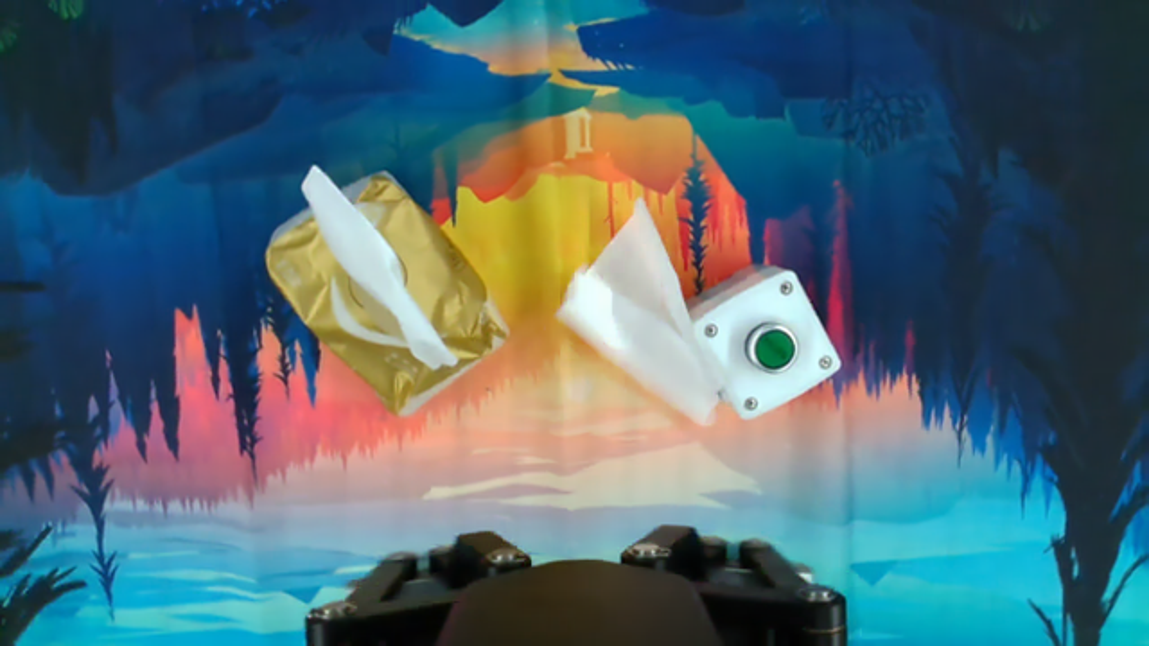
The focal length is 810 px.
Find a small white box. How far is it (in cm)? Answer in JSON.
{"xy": [760, 331], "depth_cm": 47.9}
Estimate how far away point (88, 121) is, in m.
0.509
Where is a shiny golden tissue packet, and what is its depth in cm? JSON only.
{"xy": [352, 323], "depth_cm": 48.9}
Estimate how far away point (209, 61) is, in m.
0.509
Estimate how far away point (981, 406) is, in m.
0.583
